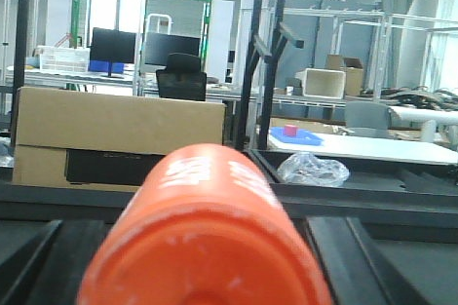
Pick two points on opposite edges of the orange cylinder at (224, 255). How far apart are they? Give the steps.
Real size ≈ 3.7 cm
Endpoints: (95, 255), (313, 255)
Size in the image = 313 − 95 = 218 px
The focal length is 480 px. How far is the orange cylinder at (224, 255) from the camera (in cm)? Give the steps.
Distance from the camera = focal length × real size / size in the image = 480 × 3.7 / 218 = 8.1 cm
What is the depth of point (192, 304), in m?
0.081
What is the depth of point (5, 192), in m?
1.011
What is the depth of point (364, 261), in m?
0.090
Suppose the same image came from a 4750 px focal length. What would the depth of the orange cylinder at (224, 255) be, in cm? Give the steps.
Distance from the camera = focal length × real size / size in the image = 4750 × 3.7 / 218 = 80.6 cm
